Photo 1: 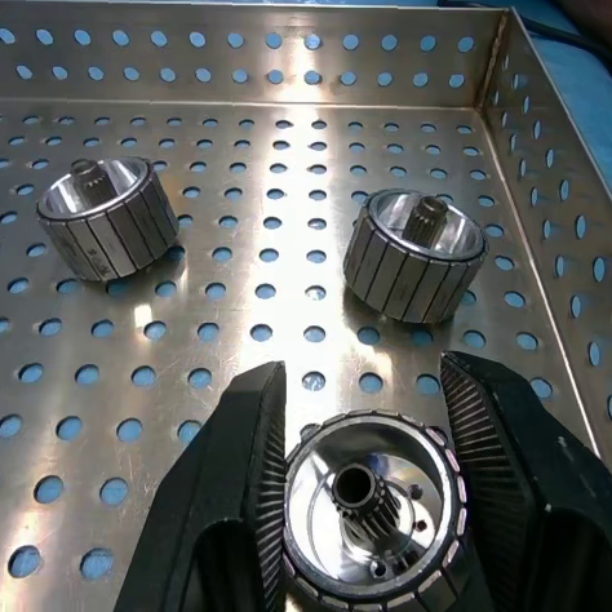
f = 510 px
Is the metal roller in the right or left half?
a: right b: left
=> b: left
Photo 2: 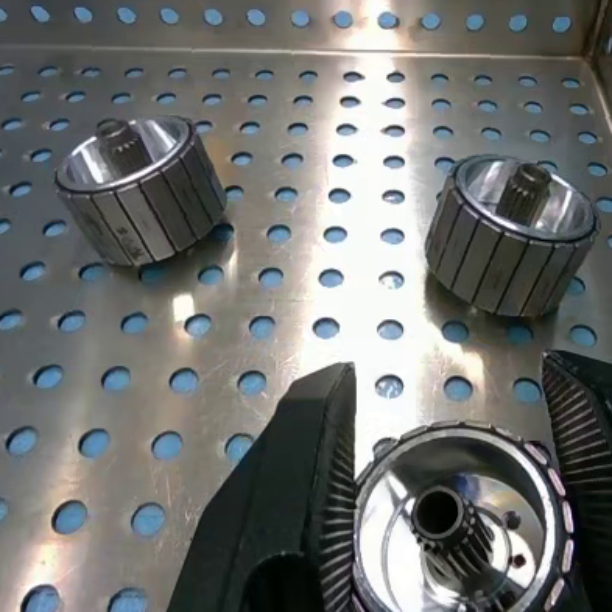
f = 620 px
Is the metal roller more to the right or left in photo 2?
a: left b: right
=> a: left
